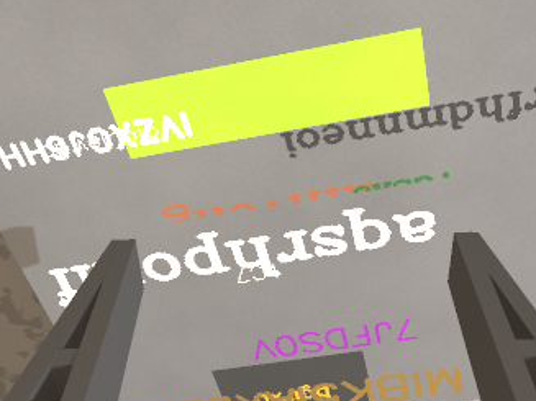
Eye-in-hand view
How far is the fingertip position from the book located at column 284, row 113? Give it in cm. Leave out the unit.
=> 4.5
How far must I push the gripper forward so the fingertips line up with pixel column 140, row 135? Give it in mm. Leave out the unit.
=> 46
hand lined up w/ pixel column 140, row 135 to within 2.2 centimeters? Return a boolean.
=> False
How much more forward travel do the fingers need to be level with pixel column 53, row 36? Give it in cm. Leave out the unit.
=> 4.5
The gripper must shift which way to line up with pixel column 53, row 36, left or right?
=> left
